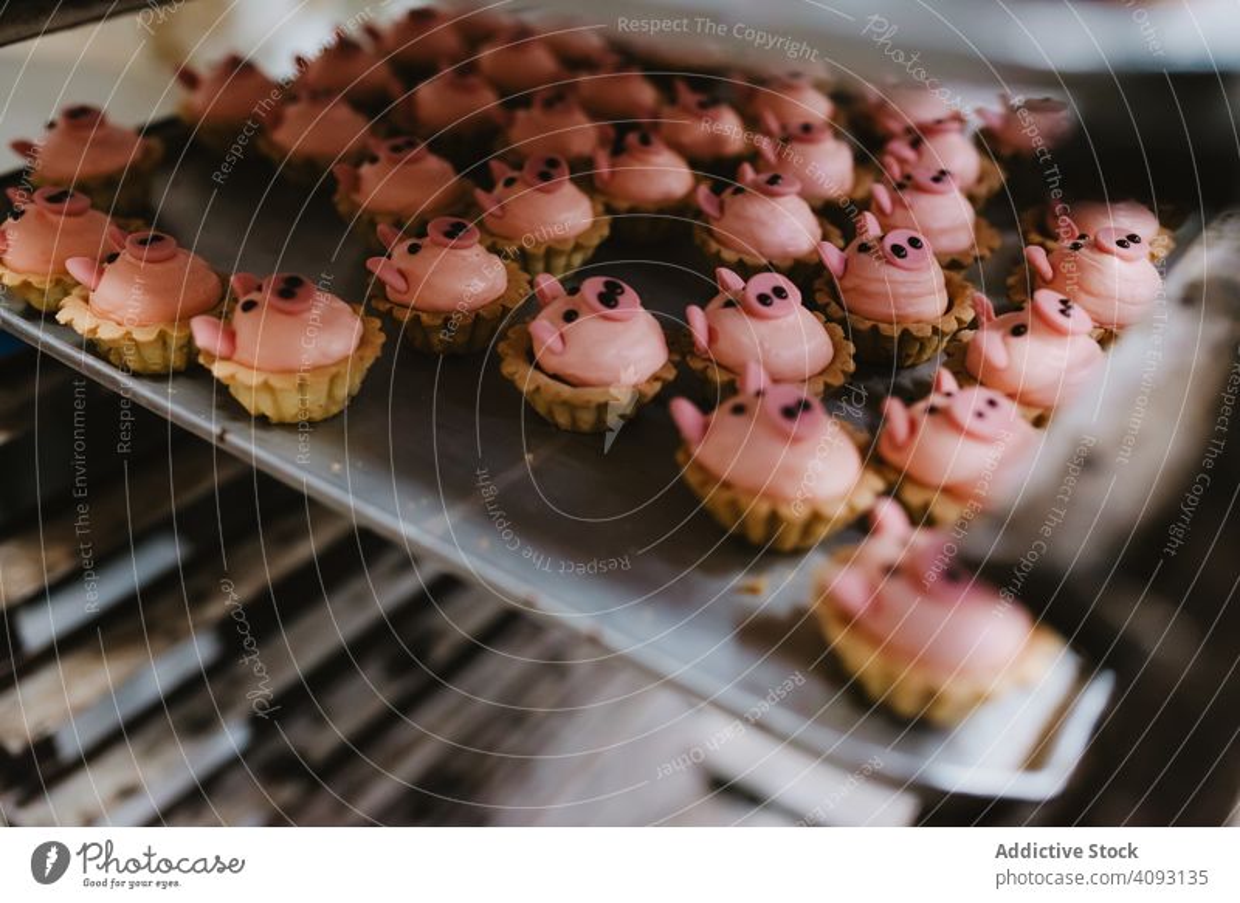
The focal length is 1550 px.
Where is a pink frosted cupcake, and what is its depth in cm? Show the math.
Position in the image: (926, 623)
Endpoints: (830, 564), (1025, 685)
Size in the image = √((1025 − 830)² + (685 − 564)²) = 229 px
Physical size ≈ 6.8 cm
Distance from the camera = focal length × physical size / size in the image = 1550 × 6.8 / 229 = 46.0 cm
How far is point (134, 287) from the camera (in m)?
0.533
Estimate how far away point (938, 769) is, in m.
0.472
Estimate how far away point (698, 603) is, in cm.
47.2
